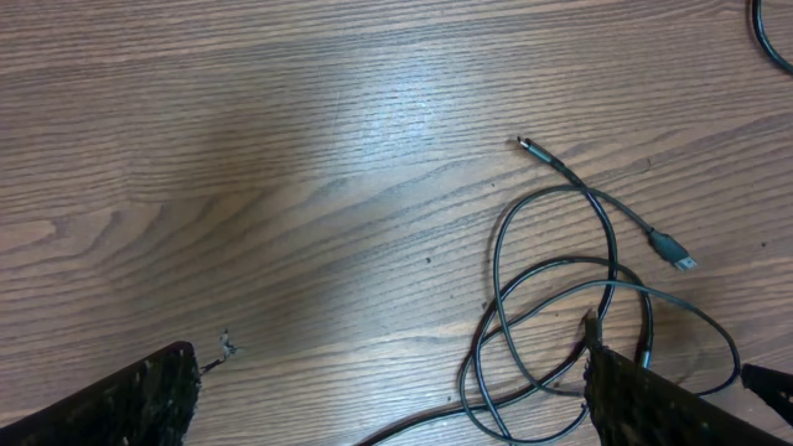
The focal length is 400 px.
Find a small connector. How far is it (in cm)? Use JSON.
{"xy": [670, 249], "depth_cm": 31.4}
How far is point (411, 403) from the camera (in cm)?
31.3
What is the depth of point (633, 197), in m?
0.31
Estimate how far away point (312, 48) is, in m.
0.26
